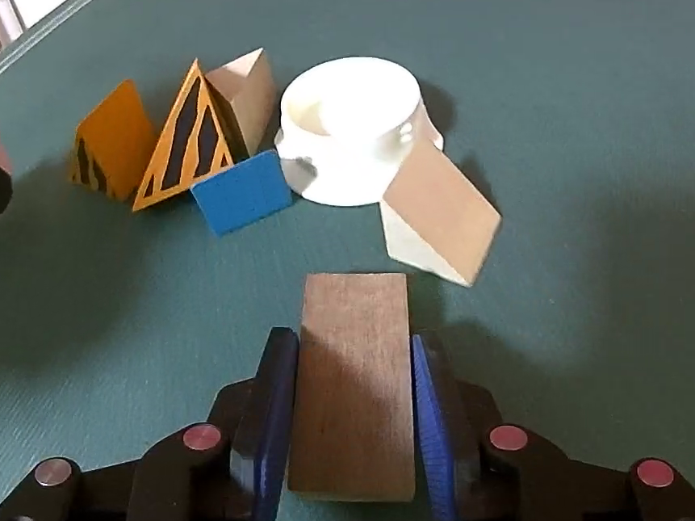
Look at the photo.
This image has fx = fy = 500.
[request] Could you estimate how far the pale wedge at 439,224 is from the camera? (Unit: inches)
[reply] Approximately 5.8 inches
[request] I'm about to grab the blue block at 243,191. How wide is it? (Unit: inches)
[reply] Approximately 1.2 inches
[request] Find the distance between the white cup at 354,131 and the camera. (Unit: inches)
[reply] Approximately 6.4 inches
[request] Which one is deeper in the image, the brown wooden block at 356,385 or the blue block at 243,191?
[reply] The blue block
